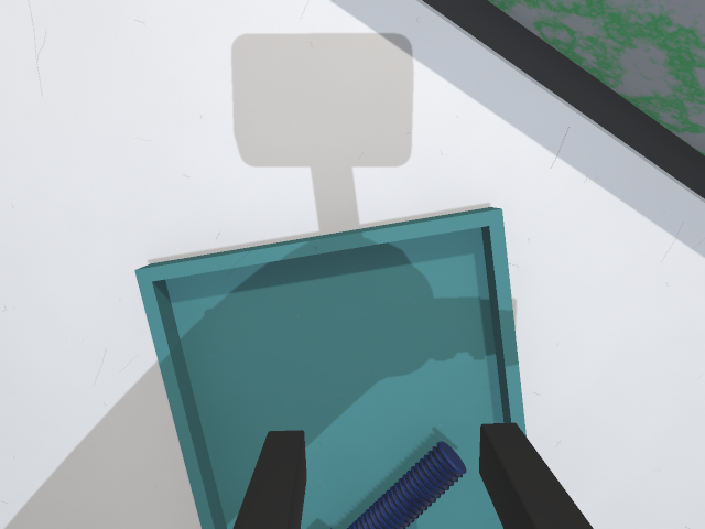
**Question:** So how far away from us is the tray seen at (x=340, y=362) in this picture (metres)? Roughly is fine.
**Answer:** About 0.19 metres.

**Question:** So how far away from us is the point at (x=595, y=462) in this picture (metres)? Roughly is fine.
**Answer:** About 0.20 metres.

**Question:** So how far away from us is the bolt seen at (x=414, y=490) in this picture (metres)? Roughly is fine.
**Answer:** About 0.18 metres.

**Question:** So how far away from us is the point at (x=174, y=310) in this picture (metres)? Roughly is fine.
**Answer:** About 0.18 metres.

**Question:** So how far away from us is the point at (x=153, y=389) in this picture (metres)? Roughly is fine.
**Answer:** About 0.19 metres.

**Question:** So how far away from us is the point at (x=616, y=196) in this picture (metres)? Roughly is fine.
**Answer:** About 0.18 metres.

